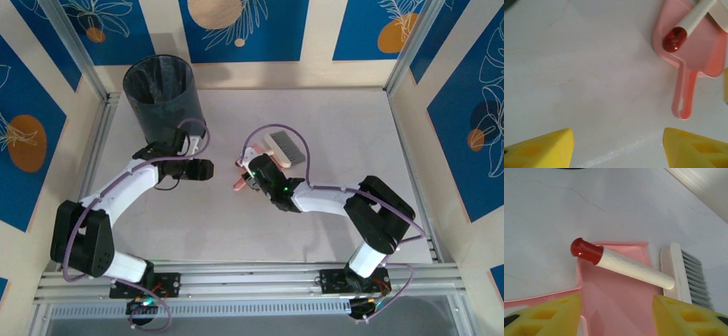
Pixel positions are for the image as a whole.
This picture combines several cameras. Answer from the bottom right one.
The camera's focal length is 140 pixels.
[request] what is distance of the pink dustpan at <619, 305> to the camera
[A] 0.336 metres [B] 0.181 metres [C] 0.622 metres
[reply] [B]
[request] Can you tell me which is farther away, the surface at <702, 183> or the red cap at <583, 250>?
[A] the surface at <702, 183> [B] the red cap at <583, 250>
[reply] [A]
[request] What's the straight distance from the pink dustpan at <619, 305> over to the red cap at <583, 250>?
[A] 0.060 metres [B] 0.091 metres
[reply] [B]
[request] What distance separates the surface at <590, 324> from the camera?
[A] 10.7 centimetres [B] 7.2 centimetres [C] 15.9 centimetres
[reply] [C]
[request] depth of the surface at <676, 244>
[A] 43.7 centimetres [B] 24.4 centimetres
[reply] [B]
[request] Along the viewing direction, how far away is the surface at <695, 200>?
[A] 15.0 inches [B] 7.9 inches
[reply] [A]
